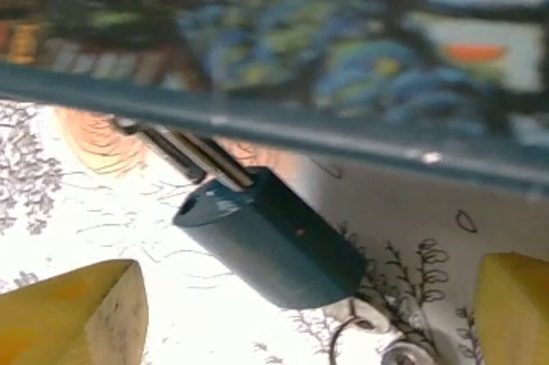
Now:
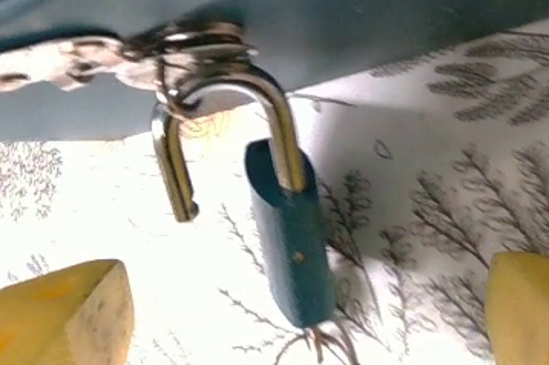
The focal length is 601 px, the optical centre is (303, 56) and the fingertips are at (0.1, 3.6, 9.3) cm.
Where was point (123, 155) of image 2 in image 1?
[141, 180]
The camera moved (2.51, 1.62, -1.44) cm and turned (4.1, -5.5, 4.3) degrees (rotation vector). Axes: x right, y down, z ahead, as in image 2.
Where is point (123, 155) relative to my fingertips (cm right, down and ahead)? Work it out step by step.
Match in image 1: (141, 180)
Lens distortion: small
Corrected for the turn = (141, 180) rotated by (-4.1, 5.5, -4.3) degrees = (210, 232)
Parallax in x = 210 - 123 = 87 px
Pixels from centre = 210 - 303 = -93 px
Depth = (focal length * move right - pixels from centre * move ahead) / parallax = (601 * 2.51 - (-93) * (-1.44)) / 87 = (1508.51 - 133.92) / 87 = 1374.59 / 87 = 15.8 cm
Right of the camera = (x - centre x) * depth / focal length = (123 - 303) * 15.8 / 601 = -4.7 cm
Down from the camera = (y - centre y) * depth / focal length = (155 - 56) * 15.8 / 601 = 2.6 cm
From the fingertips = (right, down, depth) - fingertips = (-4.7, 2.6, 15.8) - (0.1, 3.6, 9.3) = (-4.8, -1.0, 6.5) cm
Between the fingers? no
